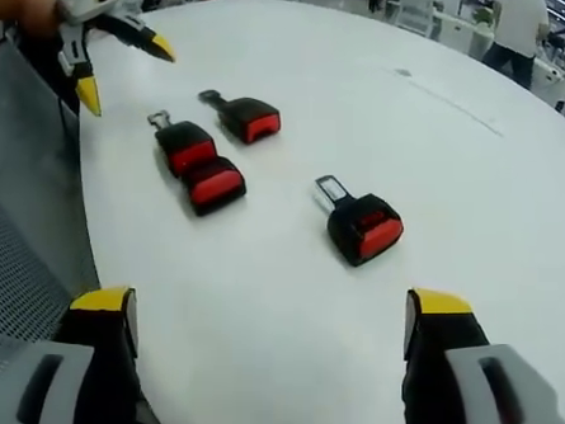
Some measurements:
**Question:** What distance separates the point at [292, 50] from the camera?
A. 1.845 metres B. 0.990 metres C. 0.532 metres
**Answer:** C.

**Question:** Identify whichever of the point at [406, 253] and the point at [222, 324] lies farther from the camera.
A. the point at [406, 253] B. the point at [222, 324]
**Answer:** A.

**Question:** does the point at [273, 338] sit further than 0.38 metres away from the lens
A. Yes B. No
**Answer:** B.

